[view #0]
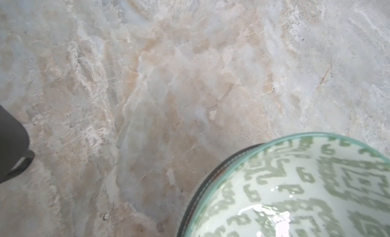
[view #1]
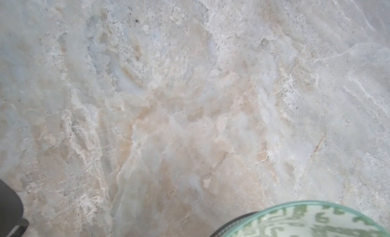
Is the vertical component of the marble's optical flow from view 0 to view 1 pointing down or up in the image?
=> down
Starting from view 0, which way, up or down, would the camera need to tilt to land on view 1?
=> up
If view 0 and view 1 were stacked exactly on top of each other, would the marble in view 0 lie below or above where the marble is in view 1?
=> above
